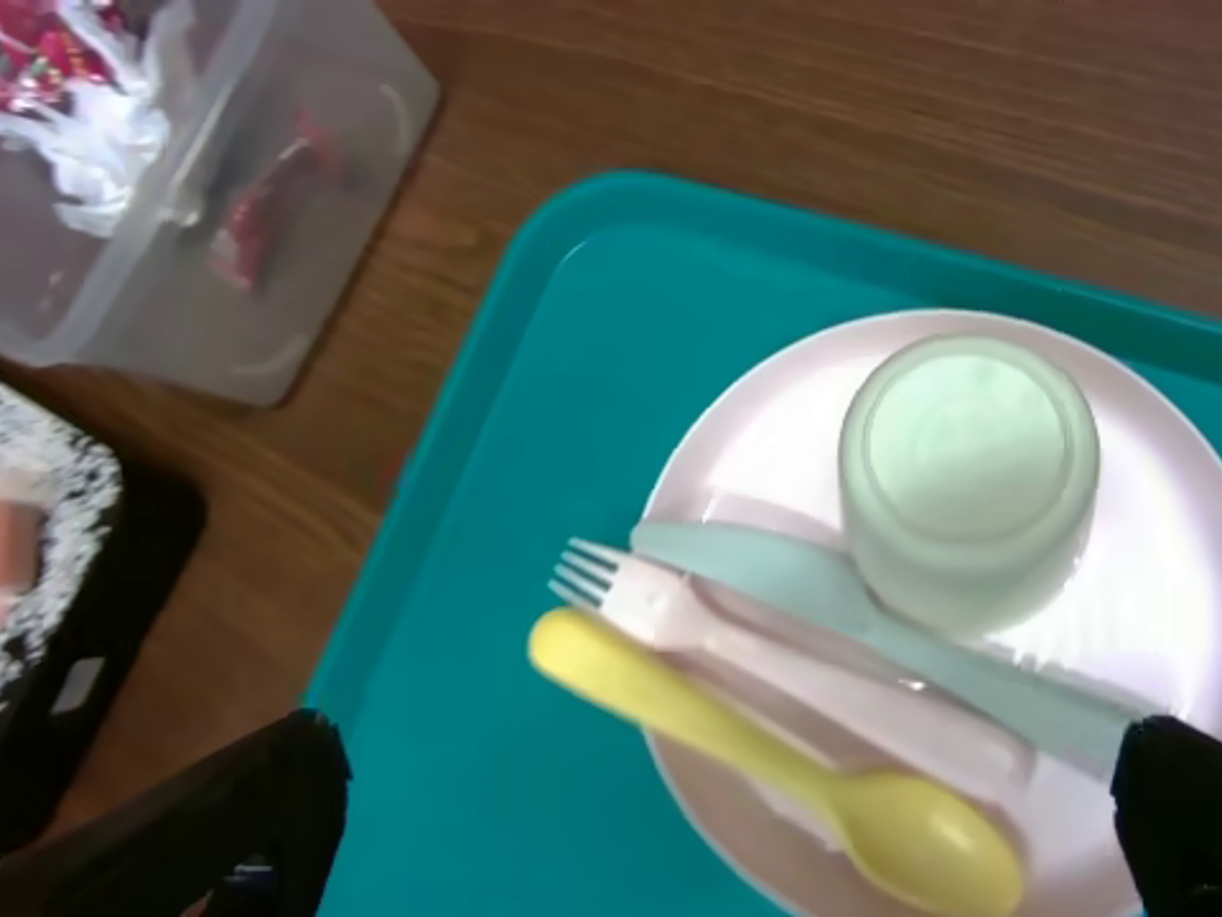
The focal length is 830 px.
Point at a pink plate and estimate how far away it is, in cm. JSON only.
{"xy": [1169, 648], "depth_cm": 23.6}
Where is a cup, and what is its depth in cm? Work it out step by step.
Location: (966, 480)
Opposite edges: (841, 489), (1095, 489)
Size in pixels = 1095 − 841 = 254 px
Real size ≈ 5.9 cm
Distance from the camera = focal length × real size ÷ size in pixels = 830 × 5.9 ÷ 254 = 19.3 cm
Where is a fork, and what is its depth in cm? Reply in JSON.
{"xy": [647, 604], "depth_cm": 26.0}
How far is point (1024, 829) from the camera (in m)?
0.233
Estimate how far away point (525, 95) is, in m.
0.358
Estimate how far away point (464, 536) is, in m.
0.314
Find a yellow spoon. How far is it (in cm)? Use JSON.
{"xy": [762, 767], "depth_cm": 24.1}
